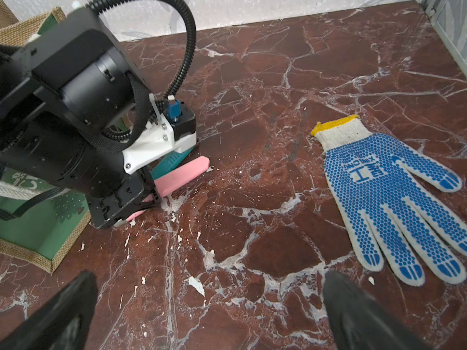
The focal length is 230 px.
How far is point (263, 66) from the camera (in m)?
0.49
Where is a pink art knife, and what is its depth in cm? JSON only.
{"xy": [182, 172], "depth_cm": 35.1}
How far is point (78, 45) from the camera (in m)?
0.15
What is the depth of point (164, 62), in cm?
57.0
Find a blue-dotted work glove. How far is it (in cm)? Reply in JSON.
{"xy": [385, 192], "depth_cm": 30.2}
